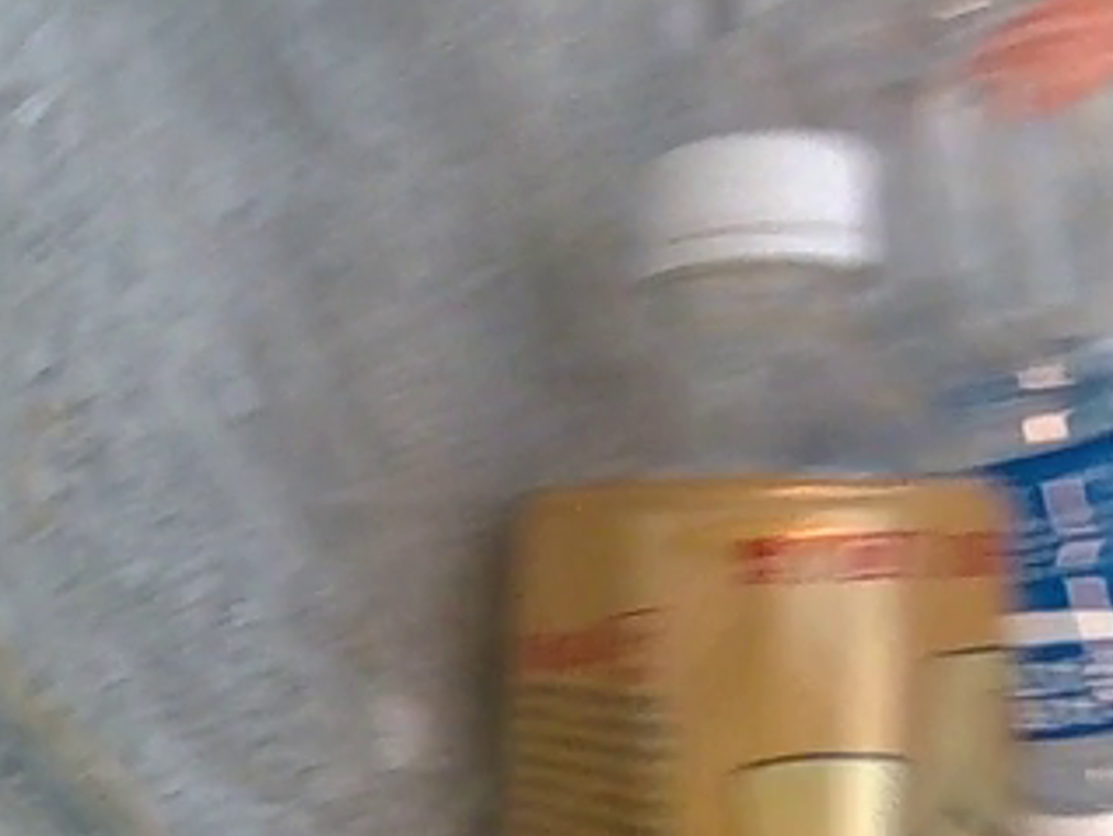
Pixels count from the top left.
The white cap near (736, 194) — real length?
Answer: About 3.0 cm.
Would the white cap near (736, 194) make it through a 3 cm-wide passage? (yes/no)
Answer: Yes.
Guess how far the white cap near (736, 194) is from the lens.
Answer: About 17.5 cm.
